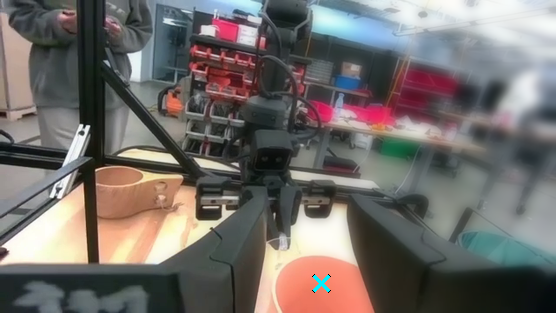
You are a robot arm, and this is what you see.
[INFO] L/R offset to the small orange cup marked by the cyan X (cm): right by 1.9
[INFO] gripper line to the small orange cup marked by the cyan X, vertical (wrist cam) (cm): down by 9.3
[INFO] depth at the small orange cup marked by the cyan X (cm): 19.3
